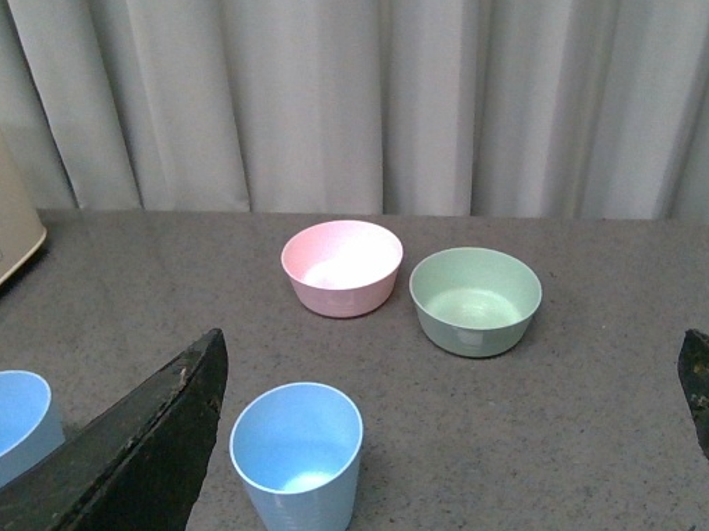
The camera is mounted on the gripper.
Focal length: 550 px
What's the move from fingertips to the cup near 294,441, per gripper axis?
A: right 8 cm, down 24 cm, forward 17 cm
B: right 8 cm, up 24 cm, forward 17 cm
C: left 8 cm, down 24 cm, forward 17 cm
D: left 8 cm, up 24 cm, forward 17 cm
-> C
